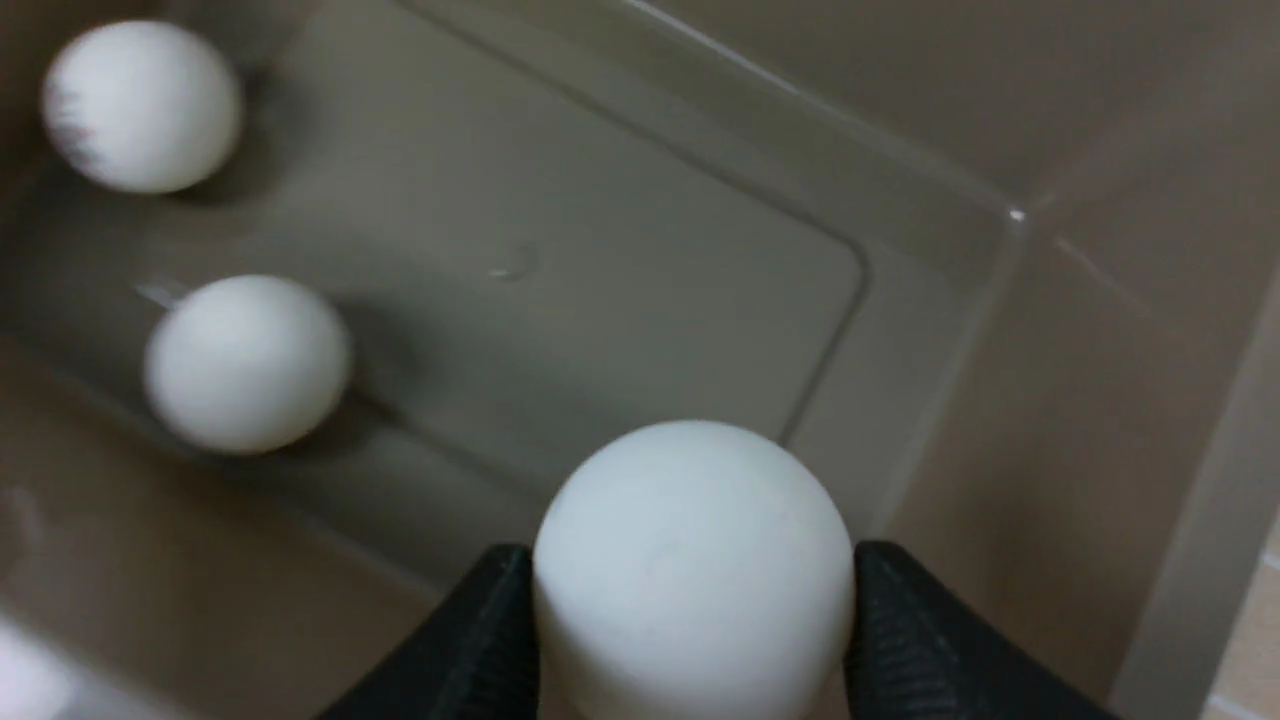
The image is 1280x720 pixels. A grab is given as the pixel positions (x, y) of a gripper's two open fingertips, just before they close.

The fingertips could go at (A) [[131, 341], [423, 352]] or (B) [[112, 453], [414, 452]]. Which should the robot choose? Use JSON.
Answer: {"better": "A", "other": "blocked"}

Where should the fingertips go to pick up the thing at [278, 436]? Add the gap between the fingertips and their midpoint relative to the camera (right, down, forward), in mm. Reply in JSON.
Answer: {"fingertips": [[125, 354], [423, 387]], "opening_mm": 70, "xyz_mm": [-92, -1, 218]}

